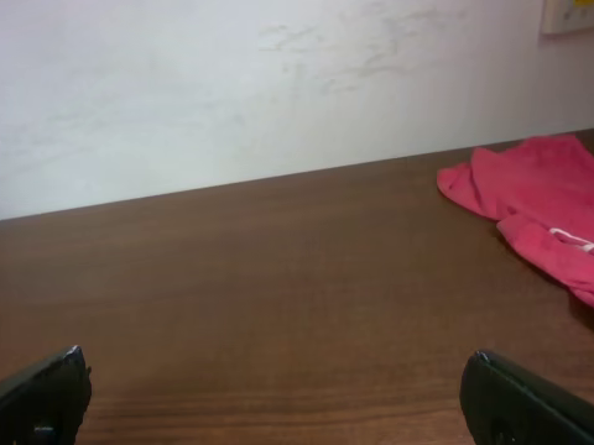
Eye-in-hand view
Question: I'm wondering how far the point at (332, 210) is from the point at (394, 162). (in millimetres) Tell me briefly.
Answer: It's about 152mm.

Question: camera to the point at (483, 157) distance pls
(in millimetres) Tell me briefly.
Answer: Roughly 507mm from the viewpoint.

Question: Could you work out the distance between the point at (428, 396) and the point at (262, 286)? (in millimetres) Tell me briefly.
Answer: They're about 181mm apart.

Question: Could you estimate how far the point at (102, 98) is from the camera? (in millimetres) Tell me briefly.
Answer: 561mm from the camera.

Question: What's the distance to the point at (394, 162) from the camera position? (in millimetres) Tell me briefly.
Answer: 593mm, roughly.

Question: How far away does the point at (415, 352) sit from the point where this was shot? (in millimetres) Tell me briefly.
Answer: Its depth is about 300mm.

